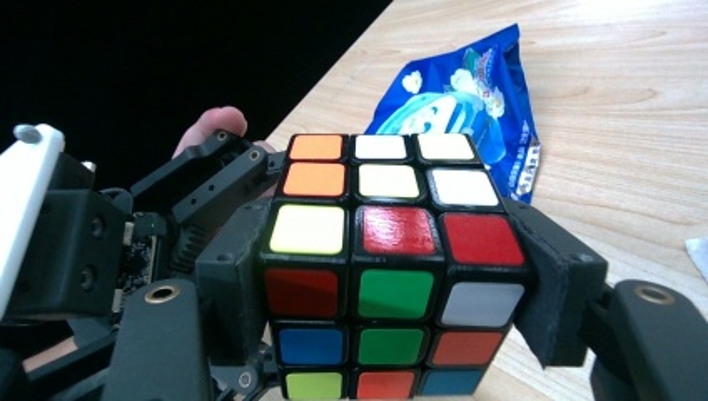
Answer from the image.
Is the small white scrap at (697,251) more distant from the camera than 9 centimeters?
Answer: yes
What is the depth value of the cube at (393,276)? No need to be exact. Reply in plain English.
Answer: 8 centimeters or so.
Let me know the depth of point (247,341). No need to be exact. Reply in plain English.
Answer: About 7 centimeters.
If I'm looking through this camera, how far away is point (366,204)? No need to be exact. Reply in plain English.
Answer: Roughly 9 centimeters from the viewpoint.
